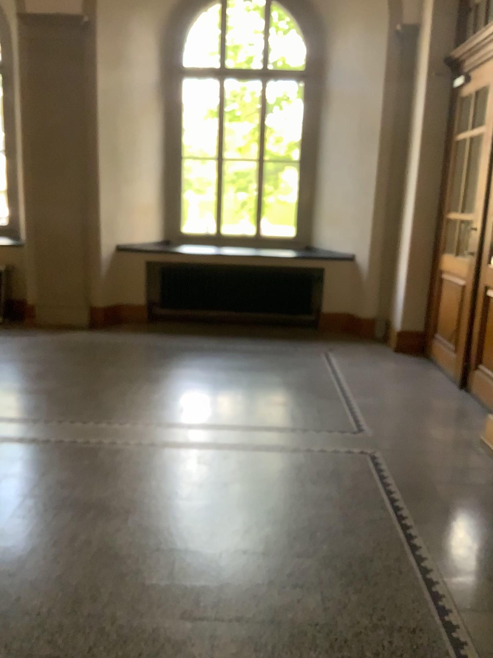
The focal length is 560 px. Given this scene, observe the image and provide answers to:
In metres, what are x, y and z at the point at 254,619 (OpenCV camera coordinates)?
(0.03, 1.07, 2.00)

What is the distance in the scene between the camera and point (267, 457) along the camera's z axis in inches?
129

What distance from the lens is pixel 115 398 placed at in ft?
13.6

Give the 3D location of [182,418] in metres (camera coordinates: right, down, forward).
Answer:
(-0.43, 0.66, 3.81)

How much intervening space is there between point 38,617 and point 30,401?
2296 millimetres

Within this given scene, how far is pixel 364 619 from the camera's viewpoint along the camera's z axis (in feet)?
6.59

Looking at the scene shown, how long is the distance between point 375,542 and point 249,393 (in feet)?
6.53

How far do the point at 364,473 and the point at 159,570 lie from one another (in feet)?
4.46

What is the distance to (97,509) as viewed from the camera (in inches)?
105

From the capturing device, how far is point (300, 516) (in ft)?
8.74

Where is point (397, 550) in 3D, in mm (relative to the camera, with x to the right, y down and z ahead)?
(663, 991, 2418)

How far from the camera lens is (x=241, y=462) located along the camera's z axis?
3197mm

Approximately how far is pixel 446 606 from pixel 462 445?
63.6 inches

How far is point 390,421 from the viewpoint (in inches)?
153

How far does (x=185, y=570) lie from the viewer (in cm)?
224

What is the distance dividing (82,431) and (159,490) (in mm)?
932

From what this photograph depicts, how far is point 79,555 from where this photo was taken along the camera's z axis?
7.59 feet
